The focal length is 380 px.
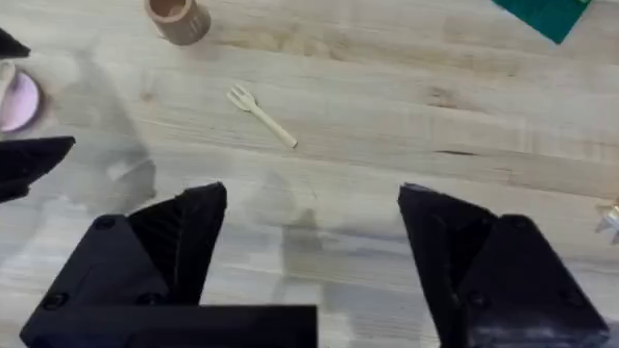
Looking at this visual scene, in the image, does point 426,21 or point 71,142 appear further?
point 426,21

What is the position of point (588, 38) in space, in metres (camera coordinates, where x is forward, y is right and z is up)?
(0.510, 0.378, 0.185)

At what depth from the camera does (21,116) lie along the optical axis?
1.592 ft

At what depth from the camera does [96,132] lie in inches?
19.29

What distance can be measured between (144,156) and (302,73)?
23.1 centimetres

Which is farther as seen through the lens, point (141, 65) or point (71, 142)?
point (141, 65)

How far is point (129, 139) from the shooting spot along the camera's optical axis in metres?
0.489

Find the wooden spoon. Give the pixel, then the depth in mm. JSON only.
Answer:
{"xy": [2, 78], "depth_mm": 490}

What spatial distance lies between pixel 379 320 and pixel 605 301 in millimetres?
277

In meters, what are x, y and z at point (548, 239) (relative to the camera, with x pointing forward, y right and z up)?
(0.475, 0.298, -0.081)

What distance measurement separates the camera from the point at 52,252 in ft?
1.540

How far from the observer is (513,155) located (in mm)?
489

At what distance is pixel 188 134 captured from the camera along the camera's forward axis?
19.27 inches

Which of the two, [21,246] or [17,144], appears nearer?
[17,144]

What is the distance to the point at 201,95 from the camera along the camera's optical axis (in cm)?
49.7

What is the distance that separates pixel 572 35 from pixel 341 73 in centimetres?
31.9

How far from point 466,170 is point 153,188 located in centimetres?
39.7

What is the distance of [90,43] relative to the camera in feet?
1.661
